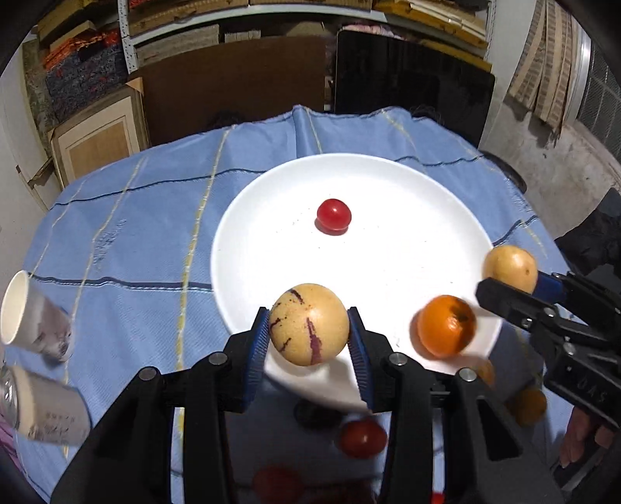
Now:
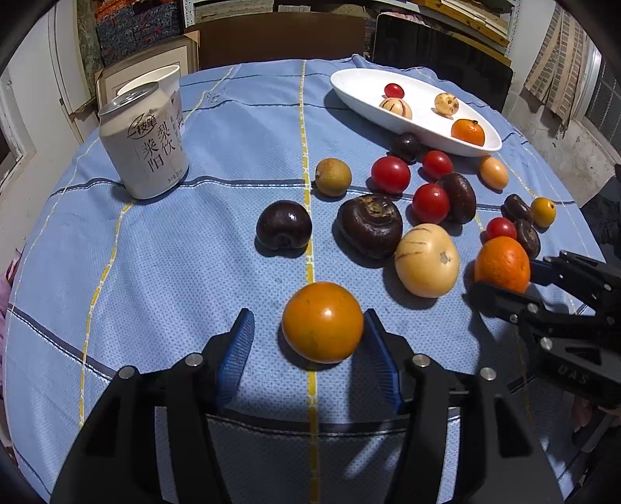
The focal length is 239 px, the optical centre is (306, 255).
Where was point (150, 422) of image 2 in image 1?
on the gripper
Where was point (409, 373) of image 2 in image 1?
on the gripper
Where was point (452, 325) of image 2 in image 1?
out of view
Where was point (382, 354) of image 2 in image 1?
on the gripper
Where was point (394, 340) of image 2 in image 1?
on the gripper
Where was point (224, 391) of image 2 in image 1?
on the gripper
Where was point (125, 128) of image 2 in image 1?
out of view
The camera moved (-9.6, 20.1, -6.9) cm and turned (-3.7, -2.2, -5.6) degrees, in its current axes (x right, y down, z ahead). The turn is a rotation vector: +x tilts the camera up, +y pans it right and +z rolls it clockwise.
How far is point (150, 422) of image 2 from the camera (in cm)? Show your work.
Same point in image 1: it moves with the camera, so can't triangulate
Depth ≈ 5.1 cm
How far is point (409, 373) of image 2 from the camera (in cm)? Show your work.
Same point in image 1: it moves with the camera, so can't triangulate
Depth ≈ 7.0 cm
